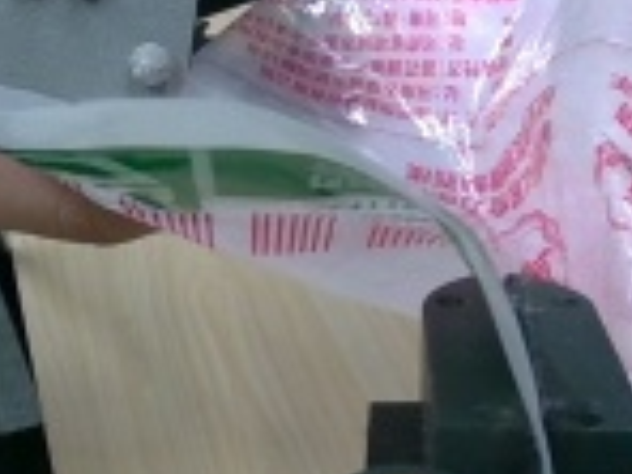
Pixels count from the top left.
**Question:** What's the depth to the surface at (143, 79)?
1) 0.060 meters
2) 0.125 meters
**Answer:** 2

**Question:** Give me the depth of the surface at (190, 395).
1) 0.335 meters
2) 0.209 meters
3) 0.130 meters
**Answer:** 1

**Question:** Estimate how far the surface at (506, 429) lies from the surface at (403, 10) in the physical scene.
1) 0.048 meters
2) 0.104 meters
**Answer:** 2

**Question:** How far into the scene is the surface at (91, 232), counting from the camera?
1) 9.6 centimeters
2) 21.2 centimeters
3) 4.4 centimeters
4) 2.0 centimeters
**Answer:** 2

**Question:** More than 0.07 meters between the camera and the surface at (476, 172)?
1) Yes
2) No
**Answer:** 1

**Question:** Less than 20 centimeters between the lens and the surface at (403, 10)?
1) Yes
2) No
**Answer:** 1

